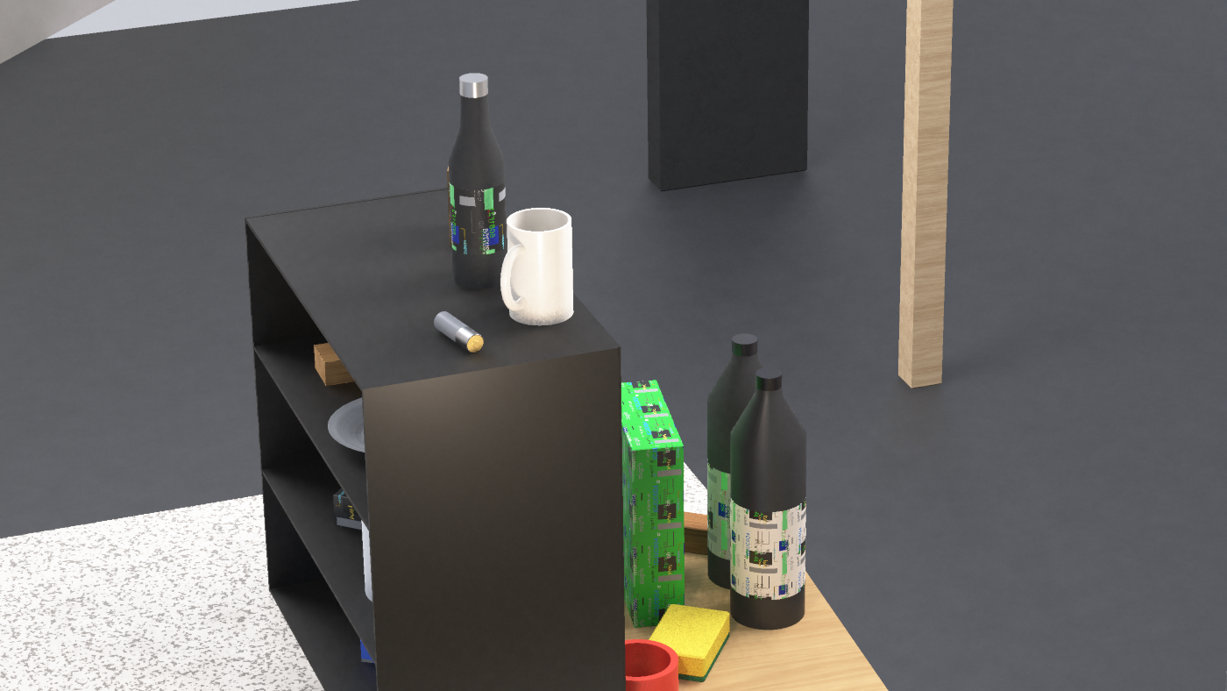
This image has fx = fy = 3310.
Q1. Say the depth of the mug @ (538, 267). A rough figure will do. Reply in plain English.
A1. The mug @ (538, 267) appears at a camera distance of 3.5 metres.

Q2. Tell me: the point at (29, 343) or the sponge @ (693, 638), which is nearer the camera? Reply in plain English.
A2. Weighing the point at (29, 343) against the sponge @ (693, 638) for camera distance, the nearer is the sponge @ (693, 638).

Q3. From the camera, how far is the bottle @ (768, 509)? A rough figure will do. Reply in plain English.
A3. From where the picture was taken, the bottle @ (768, 509) is about 3.8 metres away.

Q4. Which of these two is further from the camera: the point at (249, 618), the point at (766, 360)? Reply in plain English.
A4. Of the point at (249, 618) and the point at (766, 360), the more remote from the camera is the point at (766, 360).

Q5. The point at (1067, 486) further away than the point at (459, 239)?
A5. yes

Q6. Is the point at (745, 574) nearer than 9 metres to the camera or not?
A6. yes

